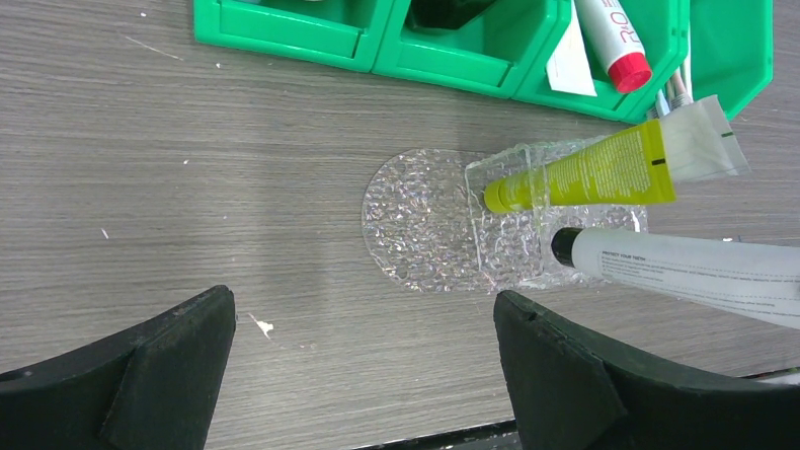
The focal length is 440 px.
> What's the along-axis gap between the gripper tips and the yellow-green tube at x=616, y=171, in millimetres?
117
> Report the depth value at the pale white tube at x=738, y=278. [millimetres]
202
> can u tell if the pale white tube at x=738, y=278 is left or right of gripper
right
